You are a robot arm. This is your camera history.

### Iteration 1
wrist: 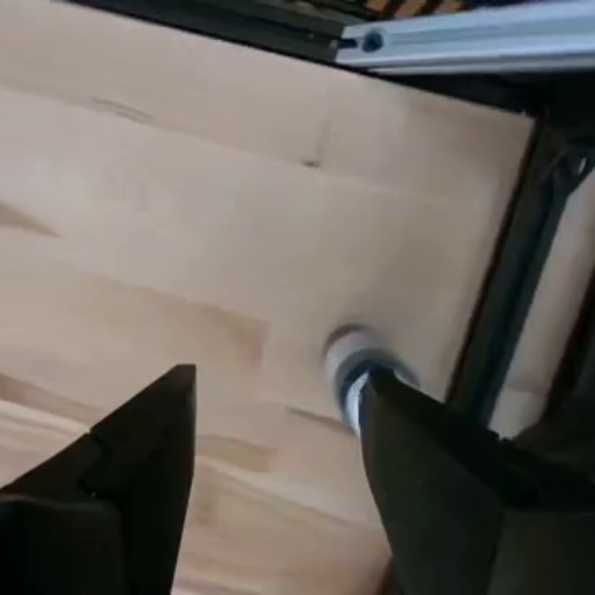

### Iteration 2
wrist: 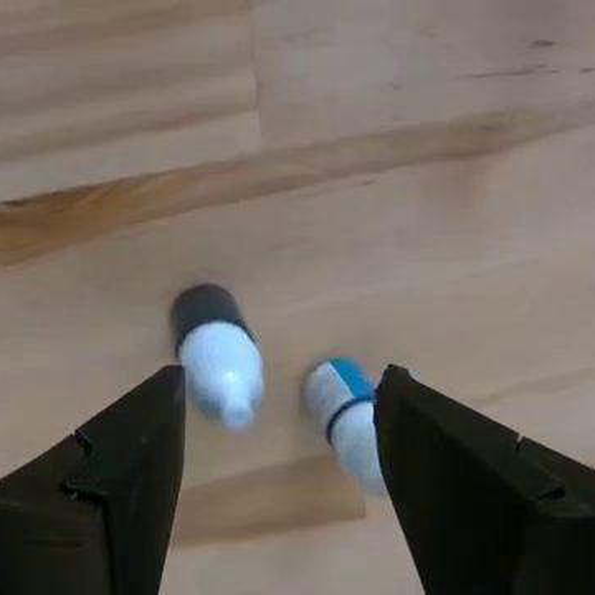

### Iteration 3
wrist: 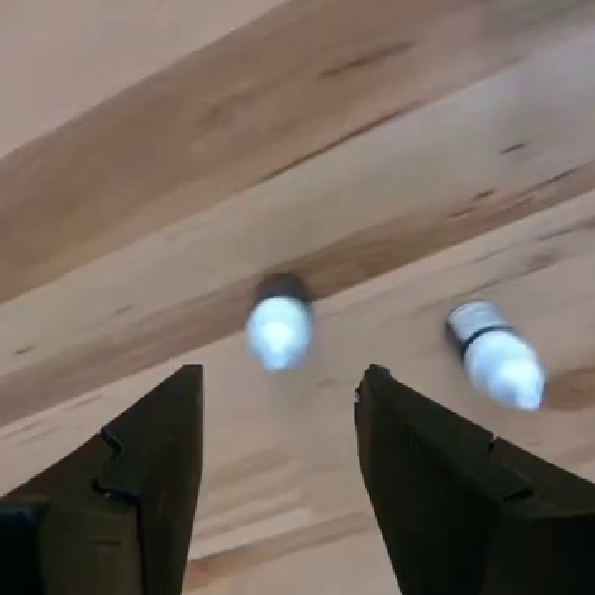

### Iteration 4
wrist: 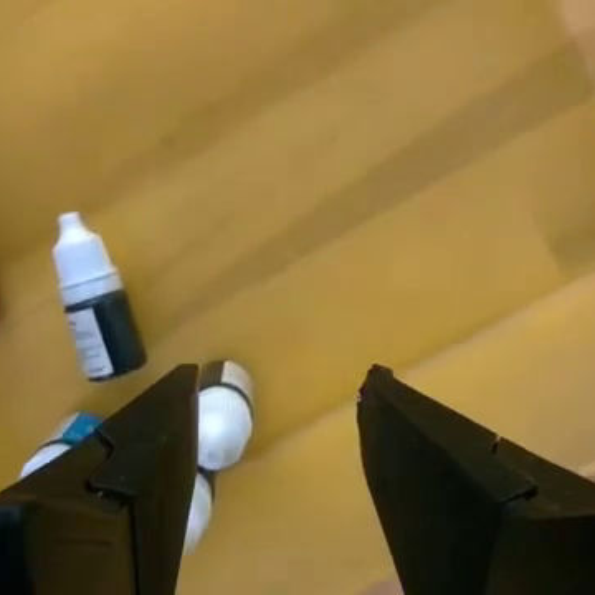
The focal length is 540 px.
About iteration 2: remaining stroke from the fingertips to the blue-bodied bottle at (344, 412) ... 2cm
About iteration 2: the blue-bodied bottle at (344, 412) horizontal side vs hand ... Right
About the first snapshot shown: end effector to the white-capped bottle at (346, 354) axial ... 16cm
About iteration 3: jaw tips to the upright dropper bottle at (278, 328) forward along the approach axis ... 4cm
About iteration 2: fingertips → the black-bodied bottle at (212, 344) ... 2cm
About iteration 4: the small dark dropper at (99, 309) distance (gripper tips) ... 7cm
